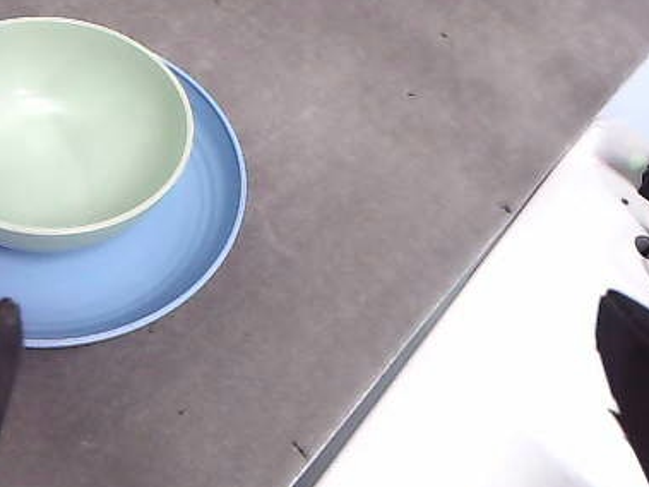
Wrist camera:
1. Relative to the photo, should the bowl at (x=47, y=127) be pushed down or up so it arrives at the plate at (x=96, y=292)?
down
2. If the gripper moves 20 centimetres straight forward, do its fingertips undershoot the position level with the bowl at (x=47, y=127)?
Yes
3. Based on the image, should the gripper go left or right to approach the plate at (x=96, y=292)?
left
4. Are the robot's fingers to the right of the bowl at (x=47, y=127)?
Yes
